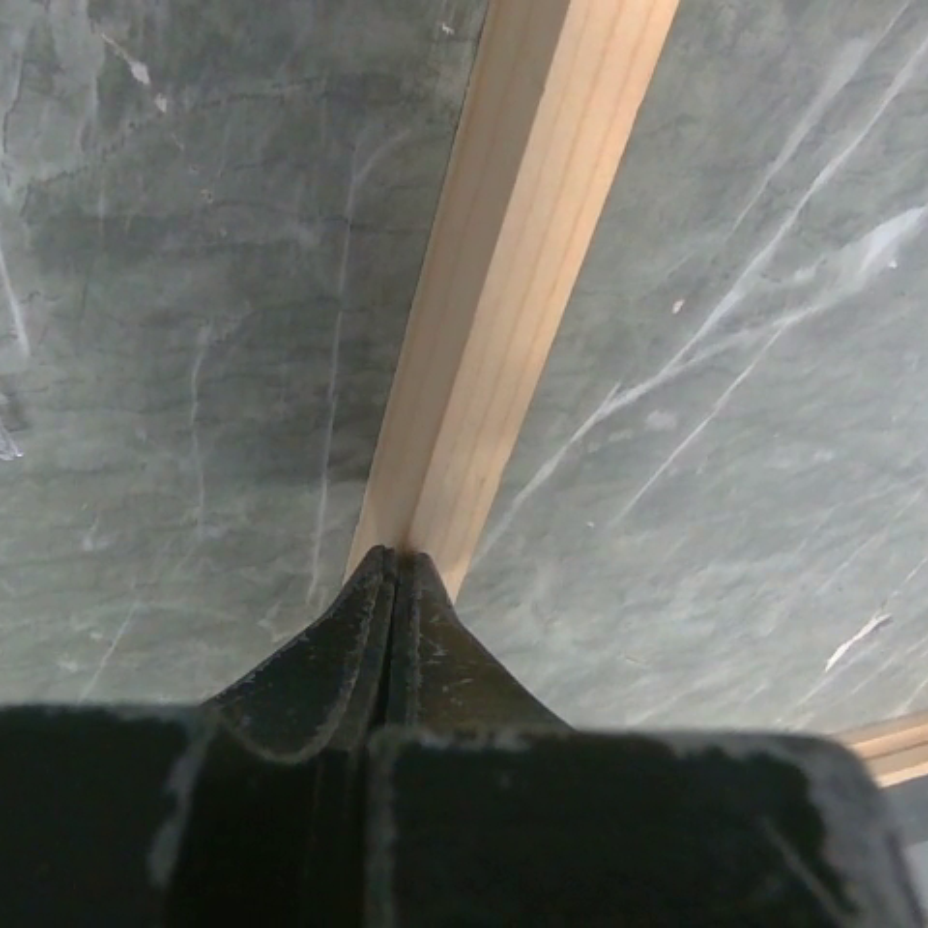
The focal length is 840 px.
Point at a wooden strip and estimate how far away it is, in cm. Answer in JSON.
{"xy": [569, 53], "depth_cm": 10.6}
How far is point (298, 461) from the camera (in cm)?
15.1
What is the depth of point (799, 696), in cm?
31.9
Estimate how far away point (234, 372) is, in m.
0.134
